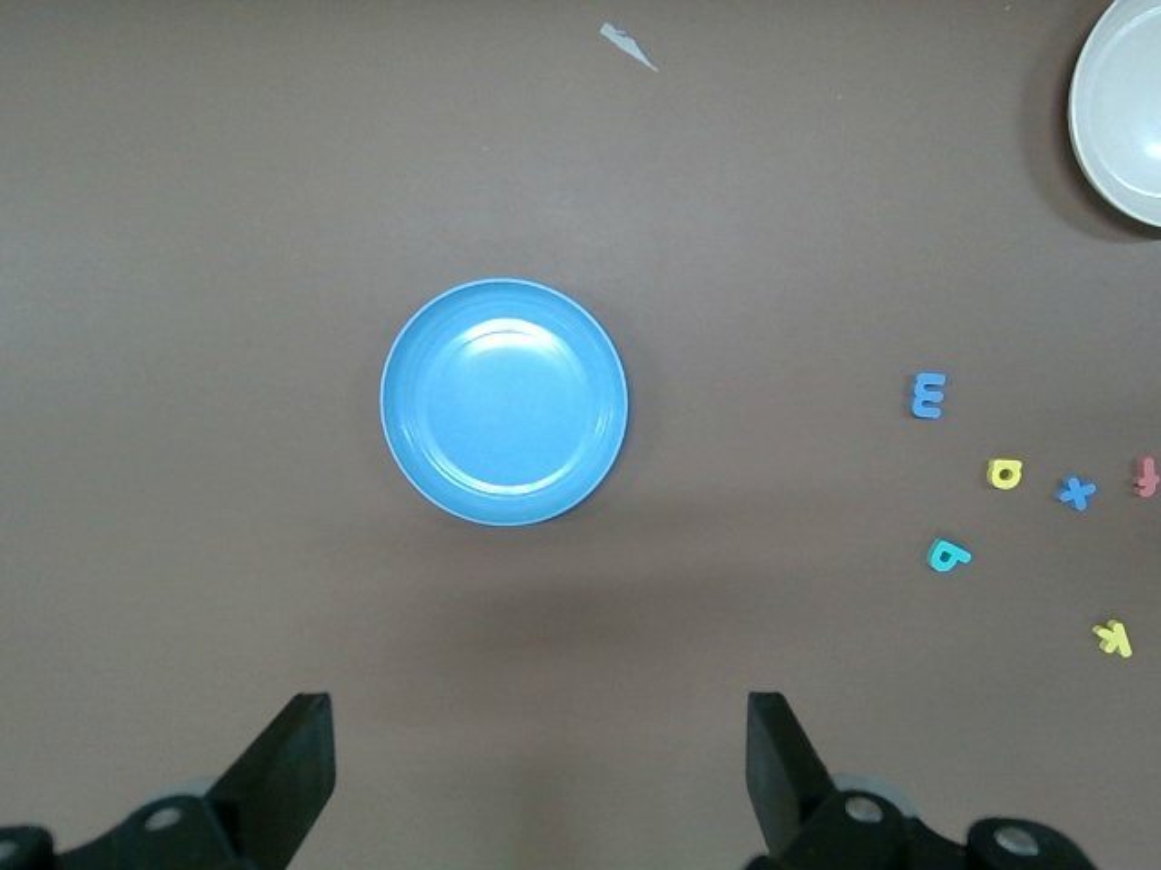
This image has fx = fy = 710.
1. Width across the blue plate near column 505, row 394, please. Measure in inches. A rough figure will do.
8 inches.
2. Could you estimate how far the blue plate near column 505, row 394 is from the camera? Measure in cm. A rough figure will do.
58 centimetres.
